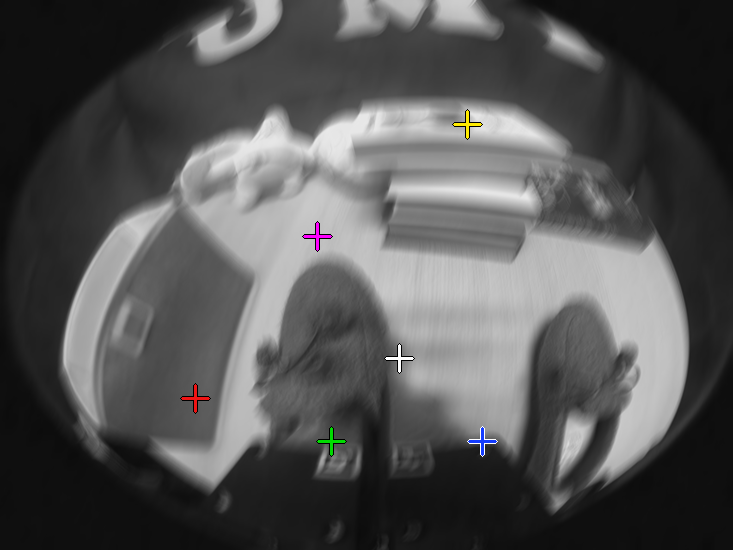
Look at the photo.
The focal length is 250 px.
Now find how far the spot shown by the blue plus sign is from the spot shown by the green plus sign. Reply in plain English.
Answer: I get 2.2 inches.
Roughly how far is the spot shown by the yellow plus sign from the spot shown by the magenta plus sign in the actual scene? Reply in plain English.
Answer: Just about 10.3 inches.
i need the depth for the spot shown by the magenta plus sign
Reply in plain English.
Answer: 13.8 inches or so.
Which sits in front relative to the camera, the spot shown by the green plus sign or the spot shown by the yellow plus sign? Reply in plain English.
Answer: That's the spot shown by the green plus sign.
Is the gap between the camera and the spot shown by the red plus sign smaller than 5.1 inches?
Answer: No
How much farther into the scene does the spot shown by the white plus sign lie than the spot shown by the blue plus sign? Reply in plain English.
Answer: By about 6.6 inches.
